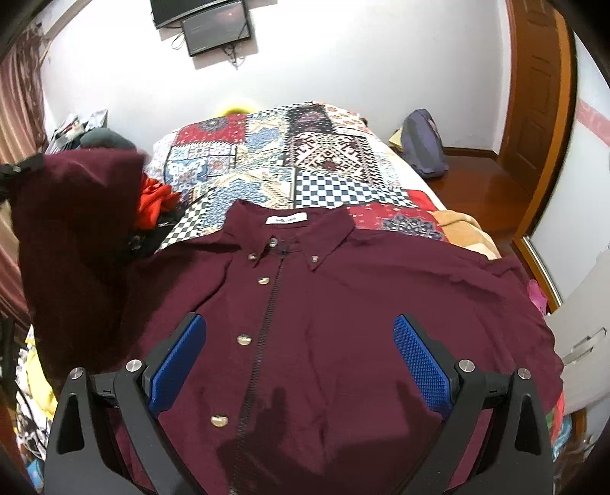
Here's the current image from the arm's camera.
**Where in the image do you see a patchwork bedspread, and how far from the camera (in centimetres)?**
[305, 160], 55.2 cm

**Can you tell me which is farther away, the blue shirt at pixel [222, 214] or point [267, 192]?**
No blue shirt in view.

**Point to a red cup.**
Can't see any red cup.

